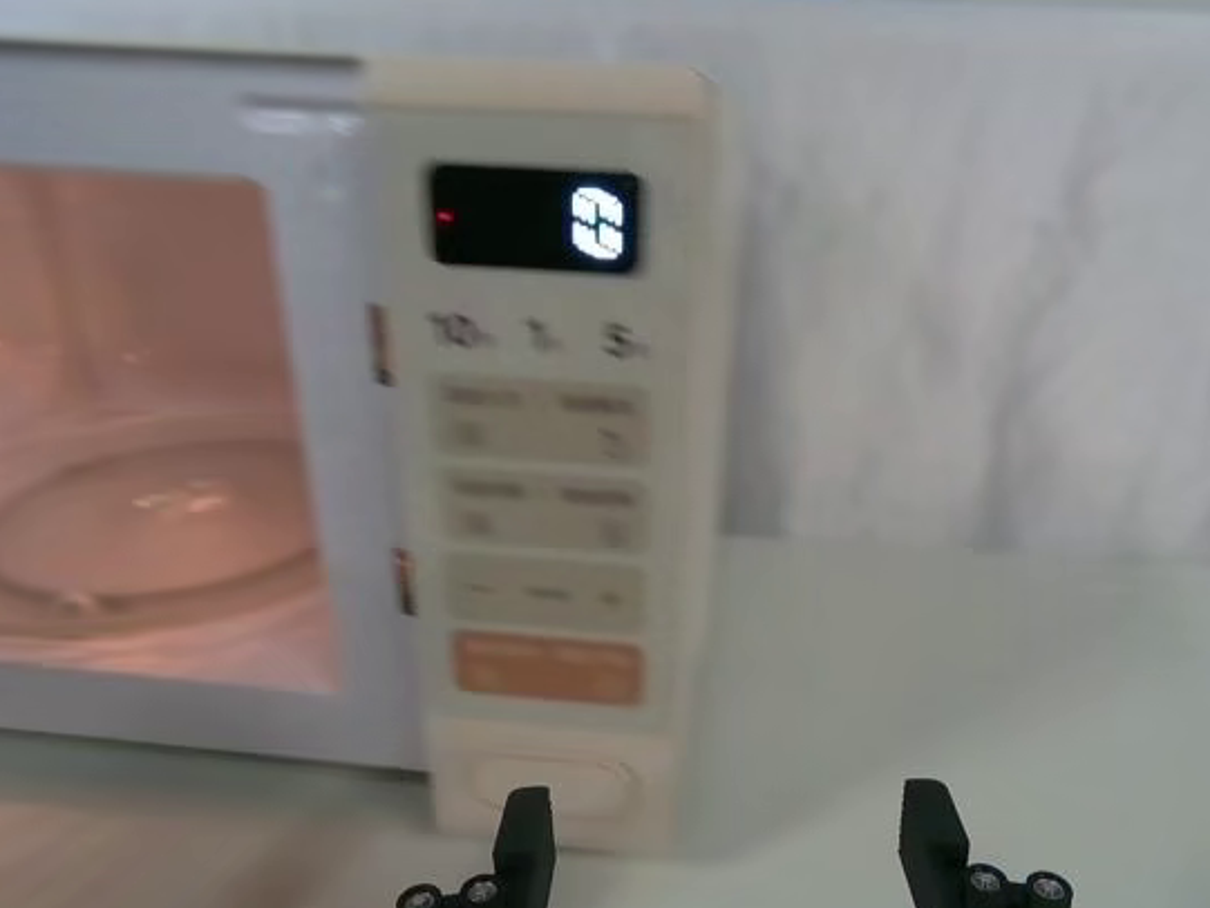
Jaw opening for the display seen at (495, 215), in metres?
Maybe 0.023 m.

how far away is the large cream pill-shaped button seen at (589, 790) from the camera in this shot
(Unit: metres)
Roughly 0.288 m from the viewpoint.

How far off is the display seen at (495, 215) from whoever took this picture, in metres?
The depth is 0.211 m.

